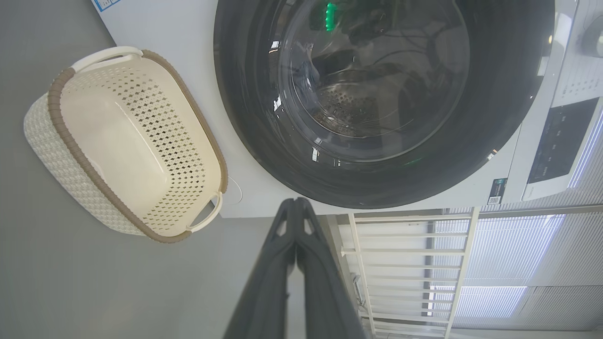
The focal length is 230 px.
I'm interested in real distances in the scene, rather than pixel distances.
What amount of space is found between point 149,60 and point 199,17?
100mm

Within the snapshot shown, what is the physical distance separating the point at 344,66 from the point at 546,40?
245 millimetres

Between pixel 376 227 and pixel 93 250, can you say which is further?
pixel 376 227

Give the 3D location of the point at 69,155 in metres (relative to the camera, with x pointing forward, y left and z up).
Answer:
(0.236, 0.251, 0.011)

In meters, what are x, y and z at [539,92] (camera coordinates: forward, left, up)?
(0.300, -0.328, 0.102)

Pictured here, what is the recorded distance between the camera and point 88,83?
29.2 centimetres

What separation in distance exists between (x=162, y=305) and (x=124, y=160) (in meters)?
0.290

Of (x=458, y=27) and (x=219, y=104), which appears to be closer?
(x=458, y=27)

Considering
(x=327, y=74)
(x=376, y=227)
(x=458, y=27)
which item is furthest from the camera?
(x=376, y=227)

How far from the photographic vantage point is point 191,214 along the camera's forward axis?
0.412 metres

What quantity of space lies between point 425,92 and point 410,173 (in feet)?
0.430

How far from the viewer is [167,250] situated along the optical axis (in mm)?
464

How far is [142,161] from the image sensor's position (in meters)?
0.444

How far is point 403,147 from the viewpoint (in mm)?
385

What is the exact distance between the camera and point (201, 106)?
1.380 feet

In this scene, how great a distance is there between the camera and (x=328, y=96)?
39.1cm

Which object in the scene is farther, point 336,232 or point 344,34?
point 336,232

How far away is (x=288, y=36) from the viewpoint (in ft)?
1.120

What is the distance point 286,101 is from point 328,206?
9.65 inches

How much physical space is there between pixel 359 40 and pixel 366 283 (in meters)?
2.035

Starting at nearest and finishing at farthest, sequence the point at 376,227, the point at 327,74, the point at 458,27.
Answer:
the point at 458,27, the point at 327,74, the point at 376,227

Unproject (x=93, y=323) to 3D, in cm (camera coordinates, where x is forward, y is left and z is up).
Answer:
(32.5, 31.5, -24.0)

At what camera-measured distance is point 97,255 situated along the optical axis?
346 mm
